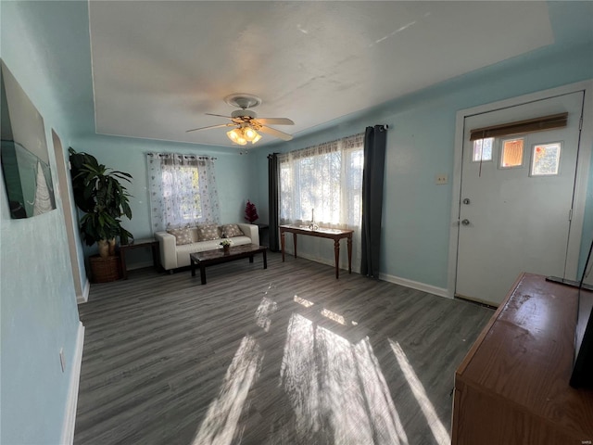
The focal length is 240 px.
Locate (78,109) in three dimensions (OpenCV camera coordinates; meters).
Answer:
(-2.43, -1.25, 2.67)

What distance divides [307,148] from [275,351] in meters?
3.42

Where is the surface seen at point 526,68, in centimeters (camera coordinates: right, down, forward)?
(204, -137, 213)

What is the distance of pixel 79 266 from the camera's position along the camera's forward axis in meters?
2.97

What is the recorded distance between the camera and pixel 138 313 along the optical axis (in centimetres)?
263

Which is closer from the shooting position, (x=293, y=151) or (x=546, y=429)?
(x=546, y=429)

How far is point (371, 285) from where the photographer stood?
3.29 meters

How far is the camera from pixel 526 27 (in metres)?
1.58

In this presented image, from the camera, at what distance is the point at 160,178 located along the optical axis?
14.9 ft

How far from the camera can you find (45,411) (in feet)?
3.36

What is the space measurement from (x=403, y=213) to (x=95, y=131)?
14.9 ft

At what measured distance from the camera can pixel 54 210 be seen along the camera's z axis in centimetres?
171

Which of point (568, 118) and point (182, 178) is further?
point (182, 178)

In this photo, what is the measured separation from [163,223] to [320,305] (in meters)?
3.50

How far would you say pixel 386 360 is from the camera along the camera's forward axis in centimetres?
183

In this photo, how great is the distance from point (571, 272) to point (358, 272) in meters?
2.24

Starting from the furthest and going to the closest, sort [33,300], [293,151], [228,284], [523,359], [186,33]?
[293,151] → [228,284] → [186,33] → [33,300] → [523,359]

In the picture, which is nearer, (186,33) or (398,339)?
(186,33)

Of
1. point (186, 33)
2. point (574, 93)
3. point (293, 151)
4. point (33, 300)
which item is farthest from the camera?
point (293, 151)

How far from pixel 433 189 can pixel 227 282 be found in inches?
118

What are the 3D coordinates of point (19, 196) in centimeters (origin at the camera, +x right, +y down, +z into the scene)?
(-106, -10, 92)

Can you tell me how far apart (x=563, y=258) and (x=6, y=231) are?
3.63 m

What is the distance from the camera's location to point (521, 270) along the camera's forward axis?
2332mm
